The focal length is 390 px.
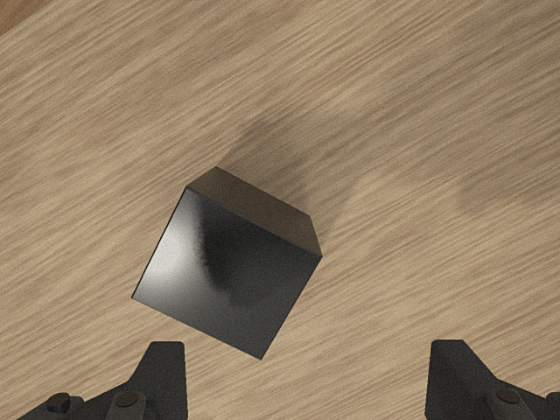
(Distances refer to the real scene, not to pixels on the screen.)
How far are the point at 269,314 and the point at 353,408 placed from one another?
136mm

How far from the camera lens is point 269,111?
0.213m

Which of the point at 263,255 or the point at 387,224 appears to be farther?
the point at 387,224

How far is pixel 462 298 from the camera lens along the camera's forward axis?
0.236 meters

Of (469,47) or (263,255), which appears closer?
(263,255)

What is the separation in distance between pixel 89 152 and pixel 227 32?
0.100 meters

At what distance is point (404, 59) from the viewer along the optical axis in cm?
20.7

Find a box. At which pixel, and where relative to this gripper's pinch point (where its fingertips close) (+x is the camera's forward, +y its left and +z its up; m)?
[231,262], offset (0.039, 0.028, 0.030)

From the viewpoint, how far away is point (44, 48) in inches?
8.11

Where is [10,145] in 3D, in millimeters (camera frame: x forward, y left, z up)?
(217, 150, 36)

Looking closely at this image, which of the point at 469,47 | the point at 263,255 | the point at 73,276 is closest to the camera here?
the point at 263,255

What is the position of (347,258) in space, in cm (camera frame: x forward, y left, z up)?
(23.1, -4.0, -2.9)

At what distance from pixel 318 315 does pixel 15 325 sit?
0.614 feet

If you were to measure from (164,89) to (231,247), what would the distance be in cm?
10.6

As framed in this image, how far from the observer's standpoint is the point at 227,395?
0.251m

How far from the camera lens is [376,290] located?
0.235 meters

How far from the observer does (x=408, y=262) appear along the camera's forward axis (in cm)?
23.1

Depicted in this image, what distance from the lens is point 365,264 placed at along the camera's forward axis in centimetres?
23.2
